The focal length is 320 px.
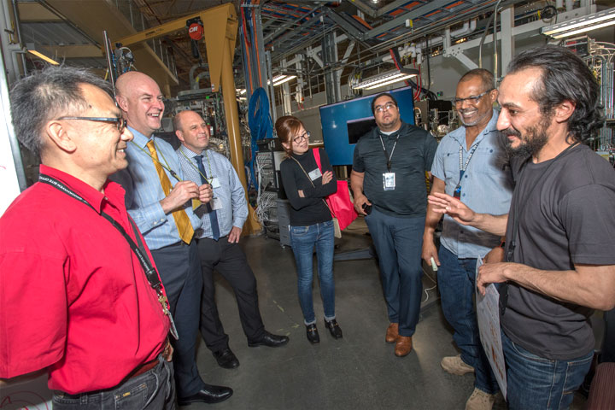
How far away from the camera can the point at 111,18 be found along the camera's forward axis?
4.99 metres

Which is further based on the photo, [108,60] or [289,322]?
[289,322]

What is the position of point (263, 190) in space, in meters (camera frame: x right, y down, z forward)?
(-0.76, -0.26, 5.50)

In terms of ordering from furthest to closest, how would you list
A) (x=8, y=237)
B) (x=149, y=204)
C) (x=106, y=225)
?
1. (x=149, y=204)
2. (x=106, y=225)
3. (x=8, y=237)

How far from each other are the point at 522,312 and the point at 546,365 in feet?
0.56

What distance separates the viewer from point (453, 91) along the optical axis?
7.41m

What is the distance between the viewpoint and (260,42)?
192 inches

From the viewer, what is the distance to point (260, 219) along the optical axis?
571 cm

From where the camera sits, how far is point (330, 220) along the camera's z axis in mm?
2574

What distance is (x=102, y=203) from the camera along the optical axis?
1.01 metres

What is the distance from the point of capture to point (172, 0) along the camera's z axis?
802 cm

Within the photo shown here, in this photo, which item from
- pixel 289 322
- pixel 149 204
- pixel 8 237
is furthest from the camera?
pixel 289 322

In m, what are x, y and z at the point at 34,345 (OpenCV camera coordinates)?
(-0.65, 0.33, 0.75)

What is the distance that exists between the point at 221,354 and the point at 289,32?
5.52m

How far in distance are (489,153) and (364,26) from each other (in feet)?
12.9

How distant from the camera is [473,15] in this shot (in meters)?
4.01

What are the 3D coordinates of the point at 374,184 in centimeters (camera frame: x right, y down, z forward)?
(52, -16, 243)

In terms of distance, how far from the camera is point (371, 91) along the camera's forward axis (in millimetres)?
9320

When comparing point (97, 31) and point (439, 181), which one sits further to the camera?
point (97, 31)

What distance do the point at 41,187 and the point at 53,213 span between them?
0.11 m

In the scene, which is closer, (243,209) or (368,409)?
(368,409)

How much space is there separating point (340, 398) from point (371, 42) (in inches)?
191

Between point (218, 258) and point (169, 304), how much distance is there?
21.3 inches
